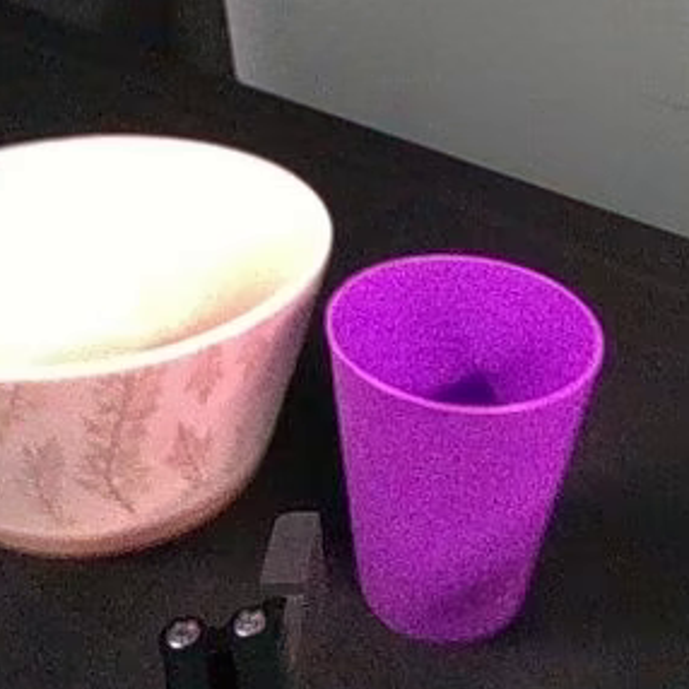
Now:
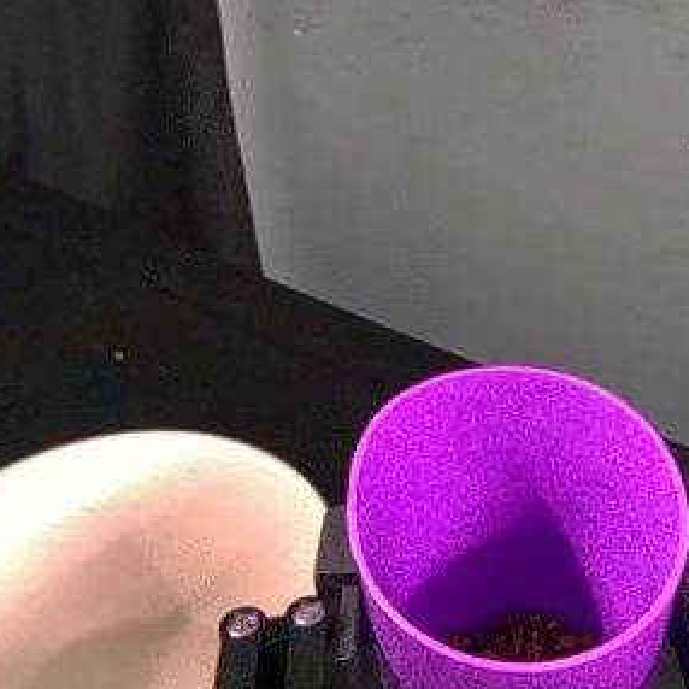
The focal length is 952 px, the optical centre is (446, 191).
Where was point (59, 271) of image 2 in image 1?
[35, 71]
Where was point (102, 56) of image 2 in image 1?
out of view
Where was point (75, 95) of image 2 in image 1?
out of view
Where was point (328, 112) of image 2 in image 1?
out of view
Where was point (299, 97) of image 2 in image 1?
out of view
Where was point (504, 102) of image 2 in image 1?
out of view
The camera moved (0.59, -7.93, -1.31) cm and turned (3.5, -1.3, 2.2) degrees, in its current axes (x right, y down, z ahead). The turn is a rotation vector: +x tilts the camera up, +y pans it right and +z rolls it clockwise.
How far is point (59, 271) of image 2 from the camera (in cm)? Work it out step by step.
In image 1: (35, 71)
Lens distortion: small
Without the rotation = (35, 71) rotated by (-3.5, 1.3, -2.2) degrees = (59, 146)
Disparity in y = 146 − 271 = -125 px
Pixels from centre = 146 − 191 = -45 px
Depth = (focal length × move down − pixels from centre × move ahead) ÷ disparity = (952 × (-7.93) − (-45) × (-1.31)) ÷ (-125) = (-7549.36 − 58.95) ÷ (-125) = -7608.31 ÷ (-125) = 60.9 cm
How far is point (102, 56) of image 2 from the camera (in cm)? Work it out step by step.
In image 1: out of view, so can't triangulate
Depth ≈ 91.2 cm
